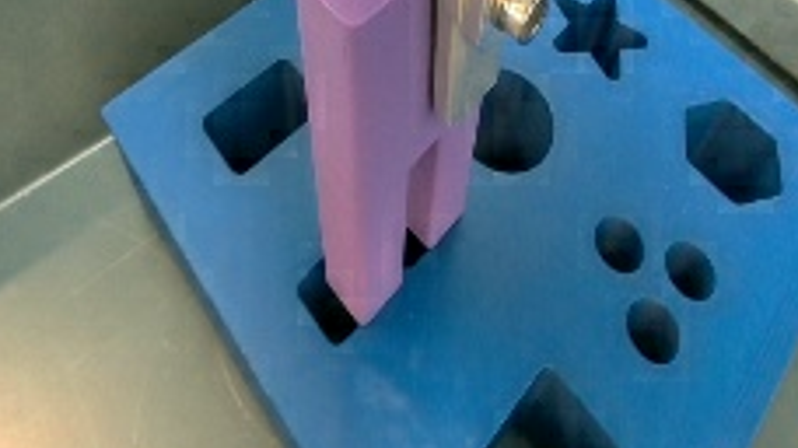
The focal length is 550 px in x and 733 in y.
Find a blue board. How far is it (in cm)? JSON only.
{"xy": [565, 397], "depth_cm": 18.1}
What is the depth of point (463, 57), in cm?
13.4
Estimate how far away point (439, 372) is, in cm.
17.7
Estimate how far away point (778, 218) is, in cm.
21.3
